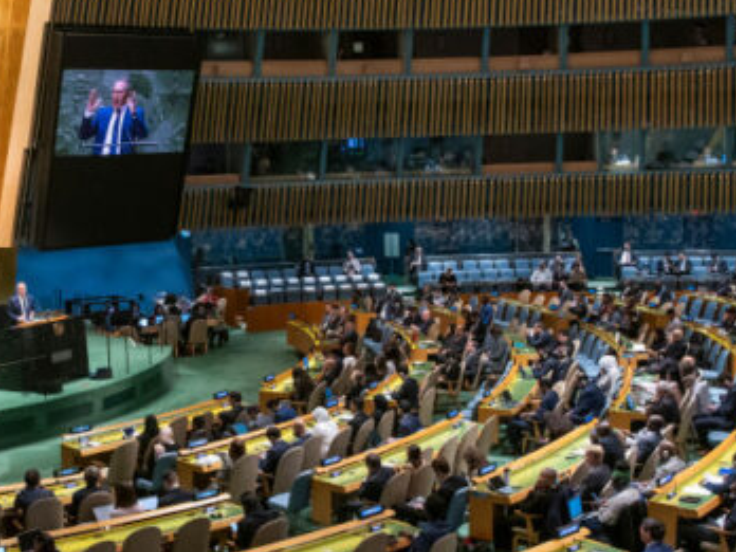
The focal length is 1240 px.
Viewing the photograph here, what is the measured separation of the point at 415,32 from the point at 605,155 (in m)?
5.00

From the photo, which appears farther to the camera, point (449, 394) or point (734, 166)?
point (734, 166)

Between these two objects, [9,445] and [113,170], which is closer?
[9,445]

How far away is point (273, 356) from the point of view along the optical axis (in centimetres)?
2350

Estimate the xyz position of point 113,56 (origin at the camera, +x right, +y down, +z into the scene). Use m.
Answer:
(-4.47, -3.87, 21.32)

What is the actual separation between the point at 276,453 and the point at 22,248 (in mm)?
11782

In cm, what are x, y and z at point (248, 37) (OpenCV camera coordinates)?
(-254, -510, 2618)

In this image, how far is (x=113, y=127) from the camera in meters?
21.5

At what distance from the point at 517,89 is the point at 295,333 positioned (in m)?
7.38

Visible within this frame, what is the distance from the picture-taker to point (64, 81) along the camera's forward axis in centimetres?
2066

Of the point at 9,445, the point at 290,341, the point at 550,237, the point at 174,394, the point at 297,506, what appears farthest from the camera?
the point at 550,237

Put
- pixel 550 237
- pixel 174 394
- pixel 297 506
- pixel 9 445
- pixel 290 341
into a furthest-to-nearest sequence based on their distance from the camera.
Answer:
1. pixel 550 237
2. pixel 290 341
3. pixel 174 394
4. pixel 9 445
5. pixel 297 506

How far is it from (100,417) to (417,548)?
8.90 metres

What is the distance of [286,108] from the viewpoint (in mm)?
25782

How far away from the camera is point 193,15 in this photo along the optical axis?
2344 cm

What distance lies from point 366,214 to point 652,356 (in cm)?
1062

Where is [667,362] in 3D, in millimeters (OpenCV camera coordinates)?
(3739, 1083, 16398)

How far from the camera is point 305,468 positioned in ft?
42.1

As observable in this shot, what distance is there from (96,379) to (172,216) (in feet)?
18.9

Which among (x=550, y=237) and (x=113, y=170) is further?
(x=550, y=237)

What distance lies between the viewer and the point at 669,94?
26.7 meters

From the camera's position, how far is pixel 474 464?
1279cm

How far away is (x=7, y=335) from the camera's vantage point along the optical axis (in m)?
16.7
